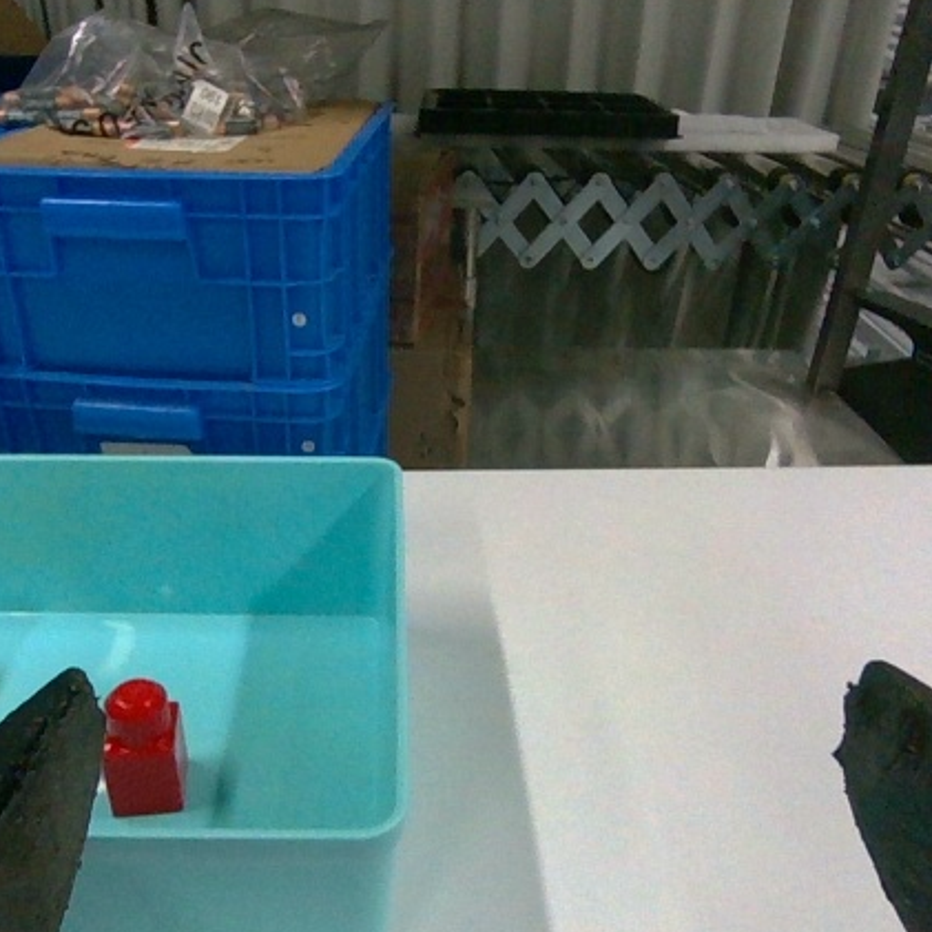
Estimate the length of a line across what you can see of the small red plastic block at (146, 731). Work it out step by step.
Real size ≈ 5.9 cm
Edge pixels: (146, 680), (146, 813)
Apparent size = 813 - 680 = 133 px
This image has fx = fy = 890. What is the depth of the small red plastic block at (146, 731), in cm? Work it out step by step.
Depth = focal length × real size / apparent size = 890 × 5.9 / 133 = 39.5 cm
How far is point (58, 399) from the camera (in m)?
0.71
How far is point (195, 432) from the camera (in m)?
0.69
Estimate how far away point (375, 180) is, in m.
0.84
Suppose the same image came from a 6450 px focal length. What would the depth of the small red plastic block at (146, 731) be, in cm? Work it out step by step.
Depth = focal length × real size / apparent size = 6450 × 5.9 / 133 = 286.1 cm
